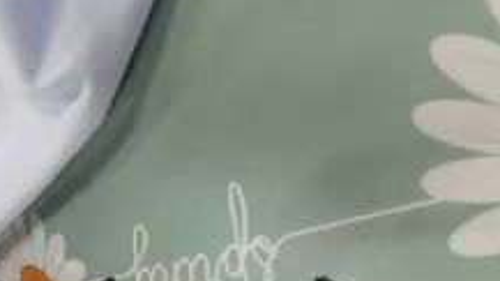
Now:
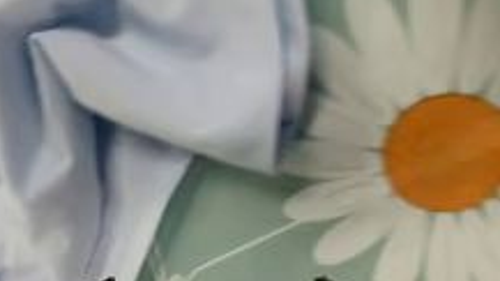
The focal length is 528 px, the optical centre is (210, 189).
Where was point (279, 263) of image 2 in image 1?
[380, 250]
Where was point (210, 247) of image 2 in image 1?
[296, 218]
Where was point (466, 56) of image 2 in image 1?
out of view
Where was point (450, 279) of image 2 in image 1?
out of view
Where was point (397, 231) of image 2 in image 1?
out of view
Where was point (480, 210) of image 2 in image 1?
out of view
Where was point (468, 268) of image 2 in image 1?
out of view
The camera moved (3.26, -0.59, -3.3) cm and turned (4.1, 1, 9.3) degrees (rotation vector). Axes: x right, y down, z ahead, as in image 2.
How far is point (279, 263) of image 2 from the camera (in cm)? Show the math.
In image 1: (380, 250)
Lens distortion: small
Without the rotation = (380, 250) rotated by (-4.1, -1, -9.3) degrees = (382, 260)
Shift in x = 382 - 279 = 103 px
Pixels from centre = 382 - 210 = 172 px
Depth = (focal length · move right - pixels from centre · move ahead) / shift = (528 · 3.26 - 172 · (-3.3)) / 103 = (1721.28 - (-567.6)) / 103 = 2288.88 / 103 = 22.2 cm
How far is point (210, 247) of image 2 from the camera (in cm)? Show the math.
In image 1: (296, 218)
Lens distortion: small
Without the rotation = (296, 218) rotated by (-4.1, -1, -9.3) degrees = (294, 242)
Shift in x = 294 - 210 = 84 px
Pixels from centre = 294 - 210 = 84 px
Depth = (focal length · move right - pixels from centre · move ahead) / shift = (528 · 3.26 - 84 · (-3.3)) / 84 = (1721.28 - (-277.2)) / 84 = 1998.48 / 84 = 23.8 cm
